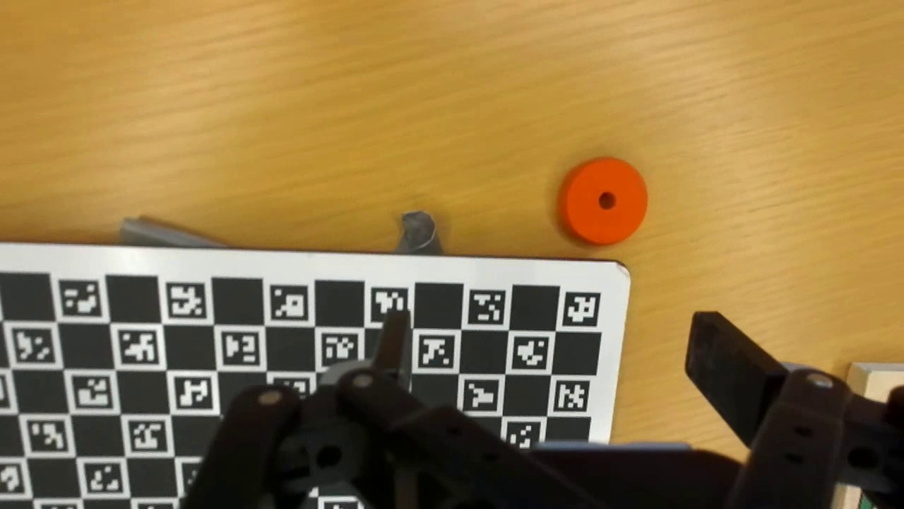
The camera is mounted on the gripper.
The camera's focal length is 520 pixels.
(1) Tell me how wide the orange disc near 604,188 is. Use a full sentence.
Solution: Edge to edge, the orange disc near 604,188 spans 3.7 centimeters.
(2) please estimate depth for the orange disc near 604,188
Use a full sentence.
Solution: Along the camera's viewing axis, the orange disc near 604,188 is 21.9 centimeters out.
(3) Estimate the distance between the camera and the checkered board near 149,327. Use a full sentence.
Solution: The range from the camera to the checkered board near 149,327 is 20.8 centimeters.
